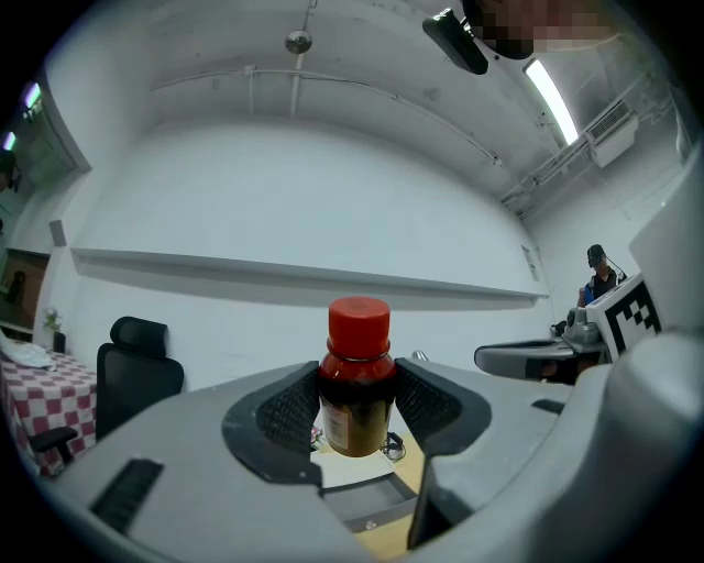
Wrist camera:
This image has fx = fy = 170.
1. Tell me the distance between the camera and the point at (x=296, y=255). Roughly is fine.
I'd say 0.76 m.
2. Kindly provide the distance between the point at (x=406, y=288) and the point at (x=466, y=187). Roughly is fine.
Looks like 1.86 m.
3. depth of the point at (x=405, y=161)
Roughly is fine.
Close to 1.45 m.
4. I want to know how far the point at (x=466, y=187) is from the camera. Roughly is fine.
The depth is 1.78 m.
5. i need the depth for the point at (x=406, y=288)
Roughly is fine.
I'd estimate 1.08 m.
